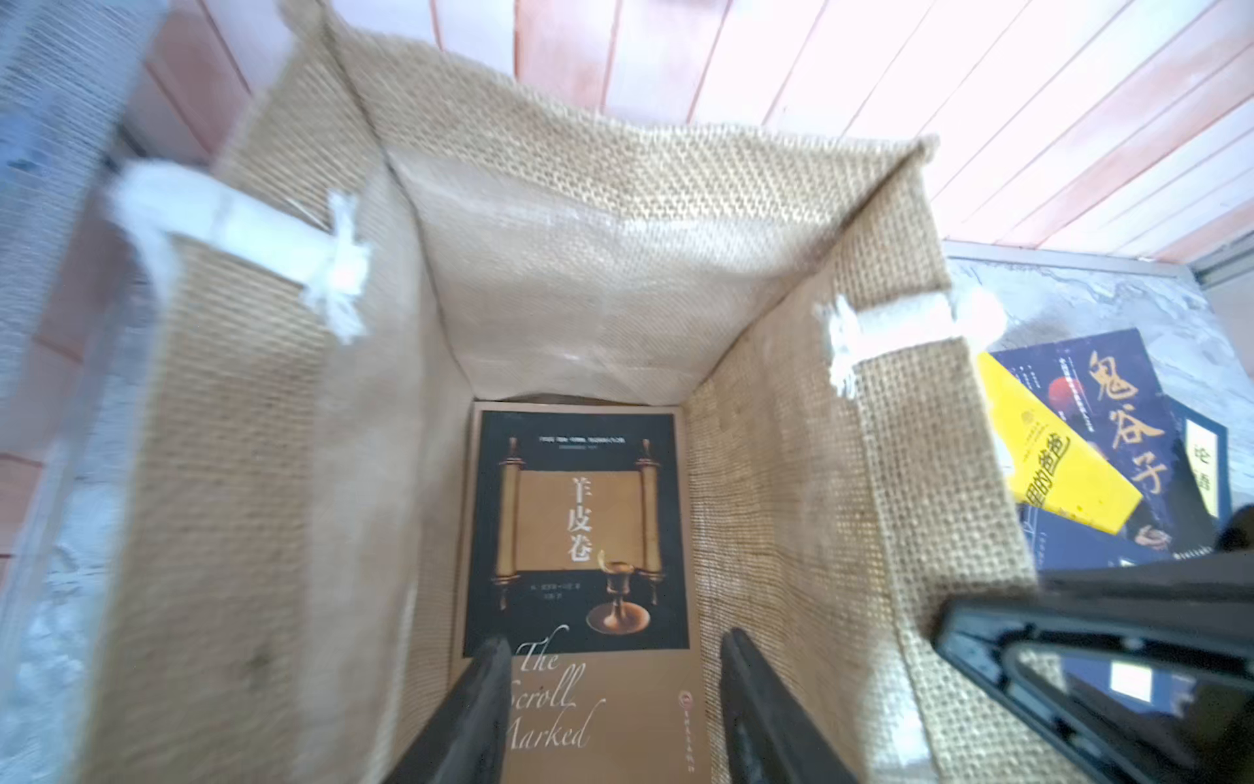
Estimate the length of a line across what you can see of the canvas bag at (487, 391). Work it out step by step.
True size ≈ 17.6 cm
Edge pixels: (148, 391), (979, 391)
Apparent size = 979 − 148 = 831 px
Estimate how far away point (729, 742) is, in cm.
8.8
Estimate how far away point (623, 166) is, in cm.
11.8
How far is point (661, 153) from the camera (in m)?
0.116
